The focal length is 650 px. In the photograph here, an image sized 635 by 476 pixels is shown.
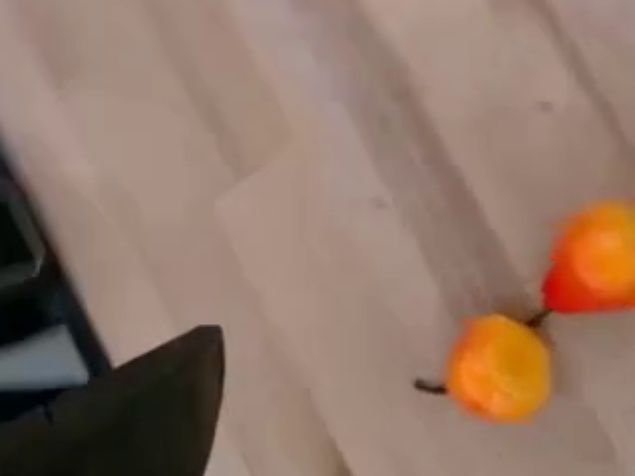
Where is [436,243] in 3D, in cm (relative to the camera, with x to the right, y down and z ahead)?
(3.9, 0.2, 20.9)

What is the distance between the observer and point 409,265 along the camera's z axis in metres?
0.216

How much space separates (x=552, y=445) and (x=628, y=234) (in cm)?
7.8

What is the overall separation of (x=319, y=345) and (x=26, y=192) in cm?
16.3

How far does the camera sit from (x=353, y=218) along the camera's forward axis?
0.224 metres

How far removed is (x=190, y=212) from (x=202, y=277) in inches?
1.05

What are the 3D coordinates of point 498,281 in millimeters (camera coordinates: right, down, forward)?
(57, 14, 200)

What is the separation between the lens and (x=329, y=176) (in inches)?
8.91

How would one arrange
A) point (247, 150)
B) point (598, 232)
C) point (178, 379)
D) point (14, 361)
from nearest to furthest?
point (178, 379) → point (598, 232) → point (247, 150) → point (14, 361)

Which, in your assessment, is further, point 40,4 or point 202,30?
point 40,4

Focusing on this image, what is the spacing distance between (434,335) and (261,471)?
101mm

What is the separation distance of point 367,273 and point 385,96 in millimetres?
60

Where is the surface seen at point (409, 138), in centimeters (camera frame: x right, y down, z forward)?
(3.0, -3.2, 20.8)

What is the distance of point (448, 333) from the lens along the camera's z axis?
0.212m

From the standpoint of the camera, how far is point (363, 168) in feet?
0.718

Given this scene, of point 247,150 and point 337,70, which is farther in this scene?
point 247,150

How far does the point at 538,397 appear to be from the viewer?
0.180m

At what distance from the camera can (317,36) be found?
0.722 ft

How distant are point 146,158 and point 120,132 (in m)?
0.017

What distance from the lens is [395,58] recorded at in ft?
0.678

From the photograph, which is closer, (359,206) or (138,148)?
(359,206)

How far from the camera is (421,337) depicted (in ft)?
0.713

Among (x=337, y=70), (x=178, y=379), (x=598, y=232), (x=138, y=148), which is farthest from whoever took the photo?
(x=138, y=148)
